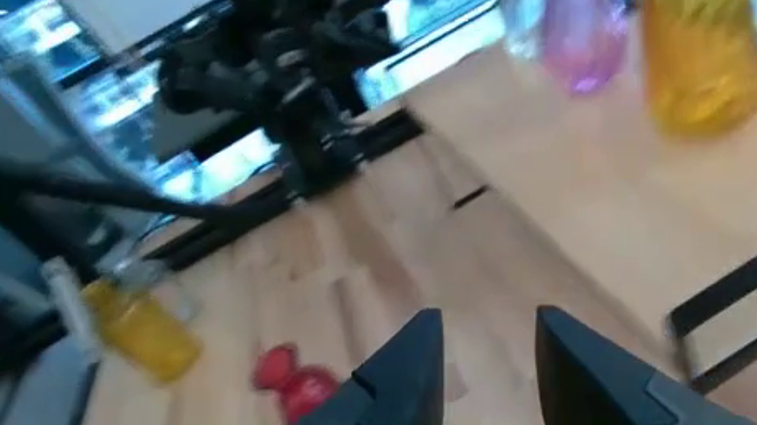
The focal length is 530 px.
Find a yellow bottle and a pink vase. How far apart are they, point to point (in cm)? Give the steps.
Yellow bottle: at (708, 82), depth ≈ 28.0 cm
Pink vase: at (583, 22), depth ≈ 36.5 cm
Difference across the image ≈ 7.9 cm
Depth difference = 36.5 - 28.0 = 8.5 cm
Total distance = √(difference across the image² + depth difference²) = √(7.9² + 8.5²) = 11.6 cm
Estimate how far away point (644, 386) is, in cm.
7.0
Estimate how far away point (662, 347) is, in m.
0.220
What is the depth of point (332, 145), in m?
0.774
